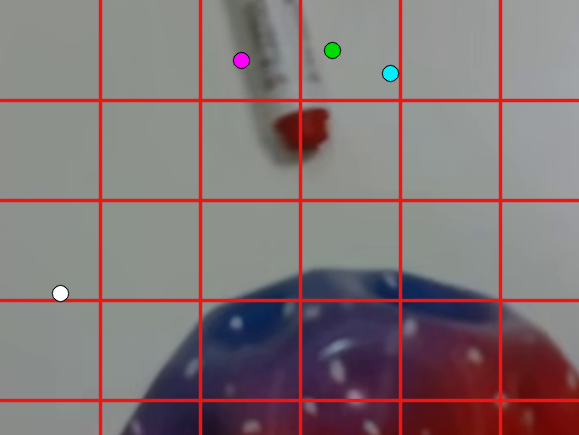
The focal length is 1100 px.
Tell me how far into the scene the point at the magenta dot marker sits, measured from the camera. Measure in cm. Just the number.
30.4
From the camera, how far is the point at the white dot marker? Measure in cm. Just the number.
29.0
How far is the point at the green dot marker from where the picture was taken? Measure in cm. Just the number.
30.5
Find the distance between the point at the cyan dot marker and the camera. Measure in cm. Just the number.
30.3
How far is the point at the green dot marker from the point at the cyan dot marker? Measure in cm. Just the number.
1.7
